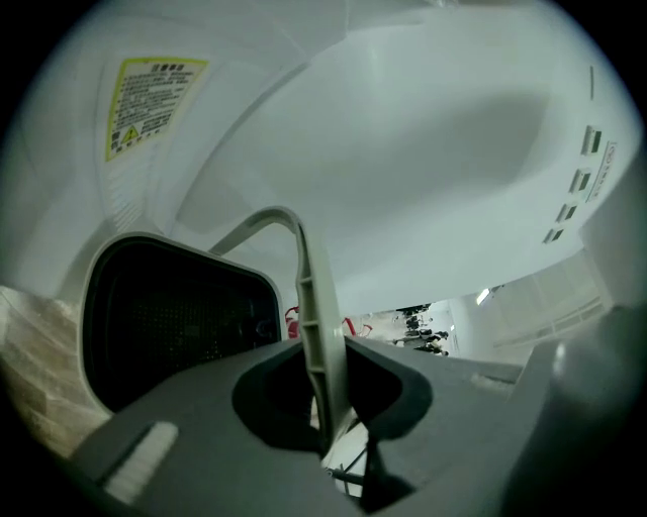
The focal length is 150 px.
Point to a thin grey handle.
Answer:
[318, 323]

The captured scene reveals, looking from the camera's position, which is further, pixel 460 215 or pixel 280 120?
pixel 460 215

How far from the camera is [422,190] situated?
0.245 meters

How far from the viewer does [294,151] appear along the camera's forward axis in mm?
212

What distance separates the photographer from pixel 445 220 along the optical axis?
0.955 feet

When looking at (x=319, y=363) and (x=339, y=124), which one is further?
(x=339, y=124)

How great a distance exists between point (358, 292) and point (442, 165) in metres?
0.526

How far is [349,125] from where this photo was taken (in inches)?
6.91

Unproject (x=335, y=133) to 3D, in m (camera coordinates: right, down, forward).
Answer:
(0.014, -0.186, 0.187)

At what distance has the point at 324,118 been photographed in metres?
0.169

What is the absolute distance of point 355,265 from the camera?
0.463 meters

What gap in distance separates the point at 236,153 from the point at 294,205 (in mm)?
147

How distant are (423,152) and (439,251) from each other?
0.295m

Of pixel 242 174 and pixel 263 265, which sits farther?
pixel 263 265

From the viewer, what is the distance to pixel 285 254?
447 millimetres

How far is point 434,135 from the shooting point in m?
0.164

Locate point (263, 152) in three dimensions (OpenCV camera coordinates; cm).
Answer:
(-10.3, -17.7, 21.2)

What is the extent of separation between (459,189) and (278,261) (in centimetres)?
50.4
